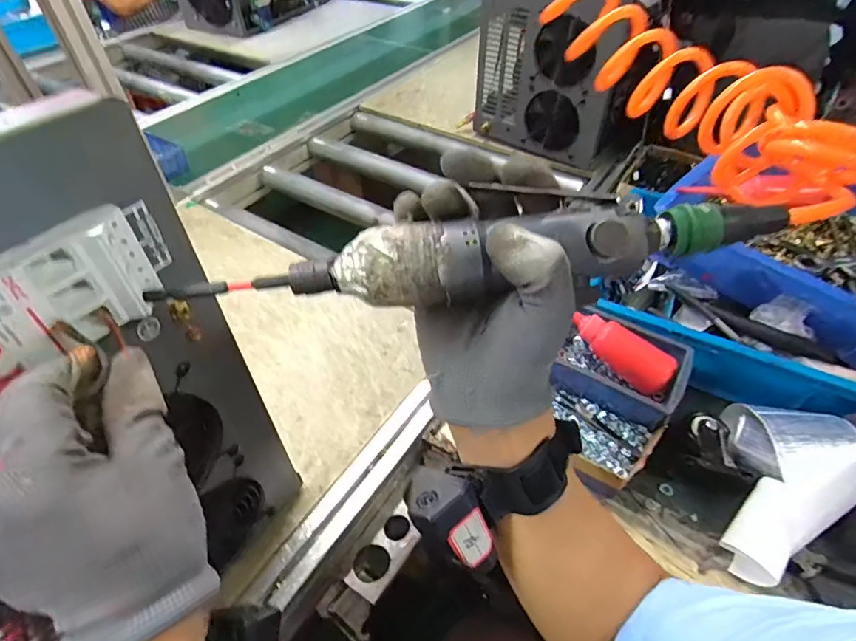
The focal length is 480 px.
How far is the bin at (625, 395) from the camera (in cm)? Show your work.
Edges: (562, 348), (683, 397)
Real span: about 14.3 cm
Apparent span = sqrt((683 - 562)^2 + (397 - 348)^2) = 131 px
Distance from the camera = focal length * real span / apparent span = 480 * 14.3 / 131 = 52.4 cm
